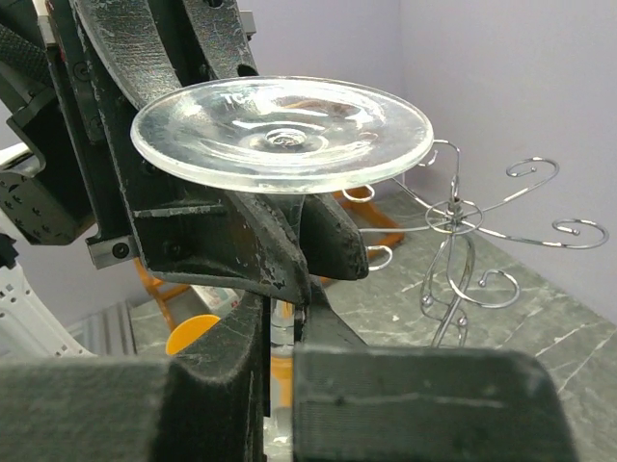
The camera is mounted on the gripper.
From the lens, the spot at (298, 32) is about 765 millimetres away.
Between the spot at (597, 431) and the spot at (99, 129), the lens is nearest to the spot at (99, 129).
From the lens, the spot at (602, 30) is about 507 millimetres away.
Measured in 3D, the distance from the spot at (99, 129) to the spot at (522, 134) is 698 millimetres.
